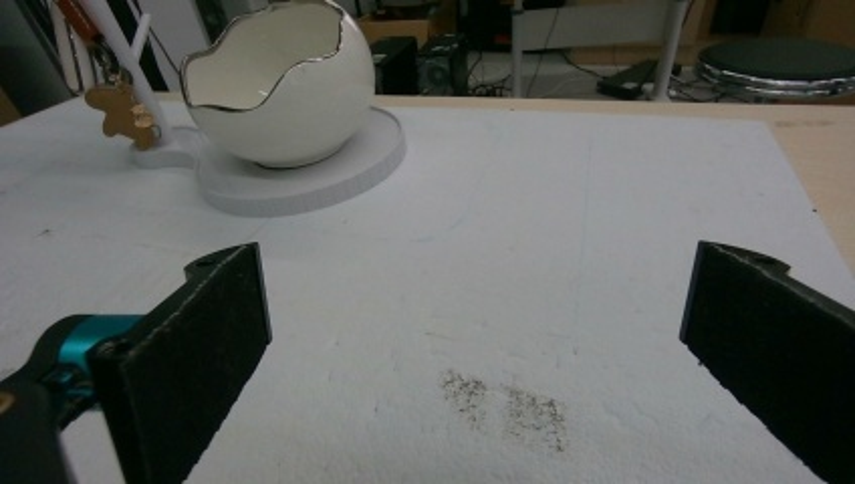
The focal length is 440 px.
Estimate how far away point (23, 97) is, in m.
1.696
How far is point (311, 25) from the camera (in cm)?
32.1
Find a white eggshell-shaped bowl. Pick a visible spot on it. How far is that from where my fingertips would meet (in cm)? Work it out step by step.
Where the fingertips would meet: pixel (462, 266), depth ≈ 11.2 cm
White eggshell-shaped bowl: pixel (277, 85), depth ≈ 26.4 cm
Forward = object depth - fingertip depth = 26.4 - 11.2 = 15.2 cm
Right of the fingertips ≈ -10.0 cm
Down from the fingertips ≈ -10.1 cm
Straight-line distance = sqrt(forward^2 + right^2 + down^2) = sqrt(15.2^2 + (-10.0)^2 + (-10.1)^2) = 20.8 cm
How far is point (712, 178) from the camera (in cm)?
28.1
